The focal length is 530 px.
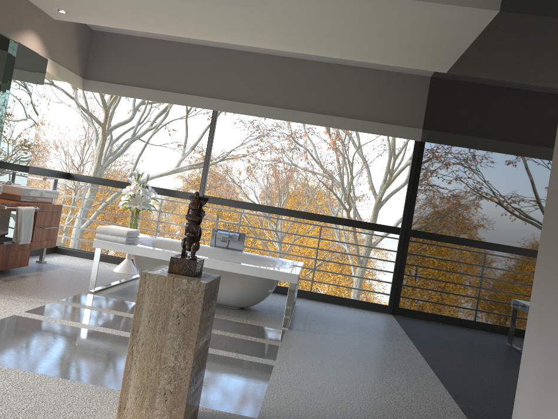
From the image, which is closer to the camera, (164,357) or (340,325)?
(164,357)

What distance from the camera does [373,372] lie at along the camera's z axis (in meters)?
3.86

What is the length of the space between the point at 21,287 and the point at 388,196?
1650 centimetres

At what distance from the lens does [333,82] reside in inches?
261

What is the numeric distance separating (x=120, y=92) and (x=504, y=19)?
4.83 m

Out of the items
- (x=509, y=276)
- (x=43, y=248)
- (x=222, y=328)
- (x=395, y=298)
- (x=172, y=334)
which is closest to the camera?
(x=172, y=334)

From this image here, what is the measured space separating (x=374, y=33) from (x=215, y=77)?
2610mm

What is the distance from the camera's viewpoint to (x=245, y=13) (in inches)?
190

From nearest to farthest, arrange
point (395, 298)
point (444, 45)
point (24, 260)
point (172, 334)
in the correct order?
point (172, 334) < point (444, 45) < point (24, 260) < point (395, 298)

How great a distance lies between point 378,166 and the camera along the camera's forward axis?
28.1ft

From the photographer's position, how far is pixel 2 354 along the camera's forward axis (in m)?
2.94

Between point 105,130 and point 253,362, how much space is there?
17.1m

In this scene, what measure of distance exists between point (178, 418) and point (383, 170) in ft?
22.6

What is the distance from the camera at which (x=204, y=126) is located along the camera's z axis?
28.8 feet

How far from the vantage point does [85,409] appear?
2.43 m

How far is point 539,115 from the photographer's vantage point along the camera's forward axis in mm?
2816

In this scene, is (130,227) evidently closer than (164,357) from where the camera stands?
No

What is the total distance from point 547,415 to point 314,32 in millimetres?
3868

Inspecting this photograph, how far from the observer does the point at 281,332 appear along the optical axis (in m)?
4.64

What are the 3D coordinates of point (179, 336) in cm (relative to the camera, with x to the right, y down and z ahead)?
(-42, 53, 222)

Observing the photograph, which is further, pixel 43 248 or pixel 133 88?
pixel 133 88

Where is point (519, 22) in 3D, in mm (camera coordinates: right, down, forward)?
(1562, -1217, 3414)

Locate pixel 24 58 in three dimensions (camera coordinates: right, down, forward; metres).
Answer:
(-2.68, -1.59, 5.48)
